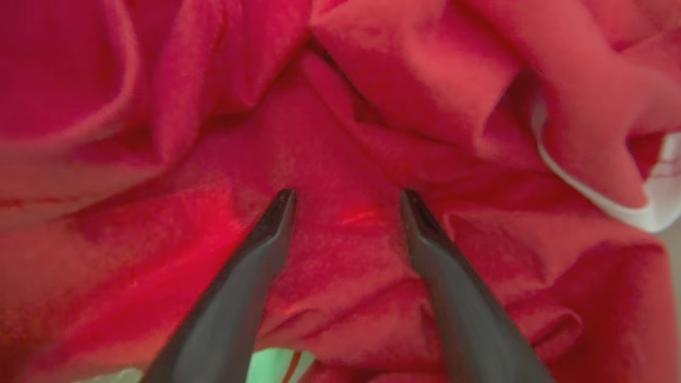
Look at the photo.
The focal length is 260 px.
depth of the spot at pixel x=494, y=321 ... 58 mm
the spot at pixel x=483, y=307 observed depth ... 61 mm
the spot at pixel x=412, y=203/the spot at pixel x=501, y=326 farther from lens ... the spot at pixel x=412, y=203
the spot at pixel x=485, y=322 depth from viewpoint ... 58 mm
